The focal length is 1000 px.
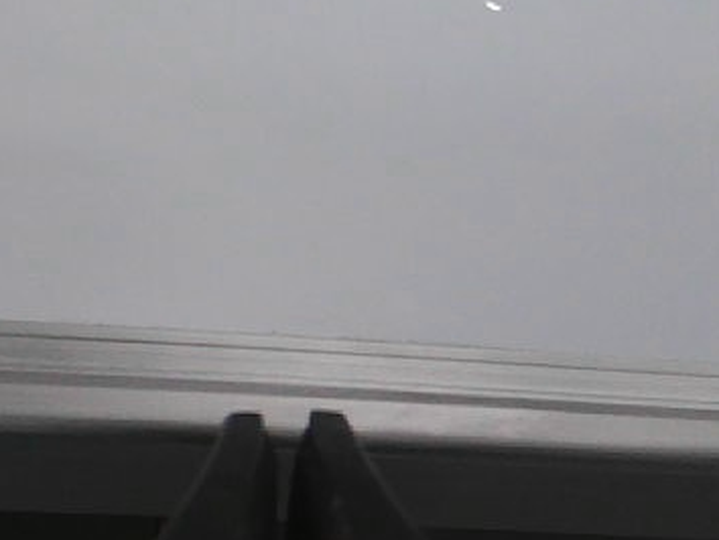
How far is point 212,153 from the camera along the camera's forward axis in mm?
194

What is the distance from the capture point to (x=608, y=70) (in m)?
0.211

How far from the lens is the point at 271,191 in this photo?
196 millimetres

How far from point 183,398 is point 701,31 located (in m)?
0.132

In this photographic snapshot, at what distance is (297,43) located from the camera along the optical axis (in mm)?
199

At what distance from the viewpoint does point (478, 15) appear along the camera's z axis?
0.206 meters

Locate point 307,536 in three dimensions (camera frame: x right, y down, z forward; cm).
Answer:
(-0.5, 2.6, 9.9)

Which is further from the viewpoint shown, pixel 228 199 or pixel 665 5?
pixel 665 5

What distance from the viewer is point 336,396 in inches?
7.28

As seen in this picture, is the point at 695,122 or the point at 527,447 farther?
the point at 695,122

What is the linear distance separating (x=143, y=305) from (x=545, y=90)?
0.304 ft

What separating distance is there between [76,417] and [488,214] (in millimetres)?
89

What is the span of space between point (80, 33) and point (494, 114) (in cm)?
8.5

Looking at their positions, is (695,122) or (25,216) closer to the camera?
(25,216)

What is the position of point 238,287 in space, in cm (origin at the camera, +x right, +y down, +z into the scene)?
(-2.3, 0.3, 19.3)

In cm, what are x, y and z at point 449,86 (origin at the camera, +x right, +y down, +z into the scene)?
(1.8, -3.8, 20.4)

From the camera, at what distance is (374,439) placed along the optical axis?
18.2 cm

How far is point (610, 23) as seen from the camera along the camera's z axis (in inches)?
8.33

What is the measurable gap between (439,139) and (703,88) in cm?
5.8

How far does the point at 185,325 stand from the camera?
190mm
